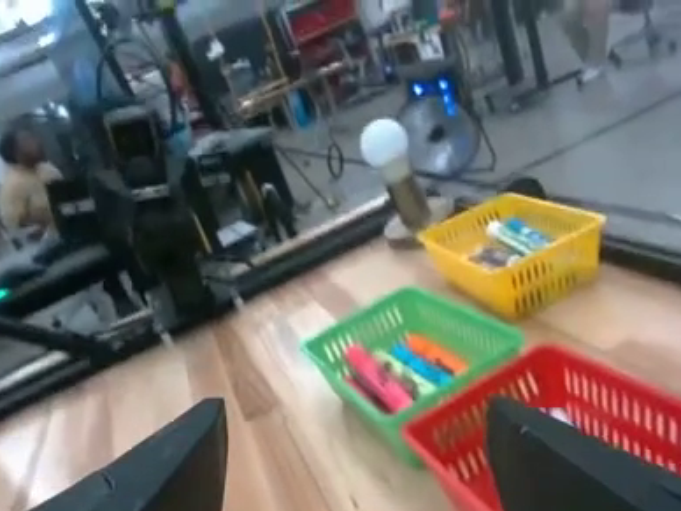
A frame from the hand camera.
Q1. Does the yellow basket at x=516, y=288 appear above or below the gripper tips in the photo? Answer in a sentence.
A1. In the photo, the yellow basket at x=516, y=288 is above the gripper tips.

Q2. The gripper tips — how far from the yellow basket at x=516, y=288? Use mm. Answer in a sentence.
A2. Distance from the claw tips to the yellow basket at x=516, y=288 is estimated at 404 mm.

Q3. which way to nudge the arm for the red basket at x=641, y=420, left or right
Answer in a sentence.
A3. Horizontally, the red basket at x=641, y=420 is offset from the gripper to the right.

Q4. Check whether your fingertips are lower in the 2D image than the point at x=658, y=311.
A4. Yes.

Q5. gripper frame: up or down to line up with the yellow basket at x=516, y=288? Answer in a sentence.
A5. To aim directly at the yellow basket at x=516, y=288, the end effector must shift, in its own frame, down.

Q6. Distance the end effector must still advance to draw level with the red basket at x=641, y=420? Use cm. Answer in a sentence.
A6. The gripper's remaining advance to be level with the red basket at x=641, y=420 is 16.3 cm.

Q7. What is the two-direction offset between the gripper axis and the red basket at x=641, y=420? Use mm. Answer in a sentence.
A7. The sideways and vertical offset from the gripper's axis to the red basket at x=641, y=420 is 166 mm right and 98 mm down.

